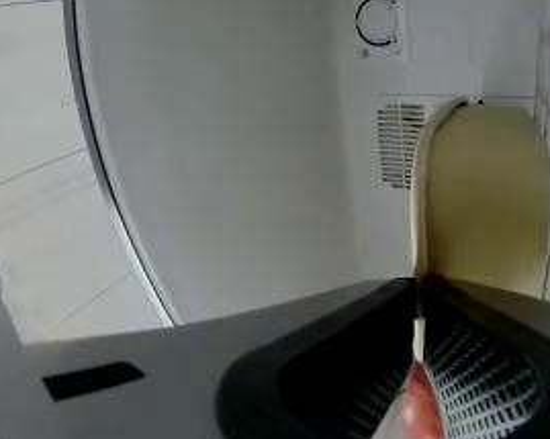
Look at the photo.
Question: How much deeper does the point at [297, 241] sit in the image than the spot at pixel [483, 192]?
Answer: 18.8 centimetres.

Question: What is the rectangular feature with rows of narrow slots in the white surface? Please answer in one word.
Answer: Vent

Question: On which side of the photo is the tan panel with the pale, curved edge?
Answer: The right side

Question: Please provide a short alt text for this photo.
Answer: A close view of a smooth white surface with a curved edge, with dark, partly latticed parts in the foreground.

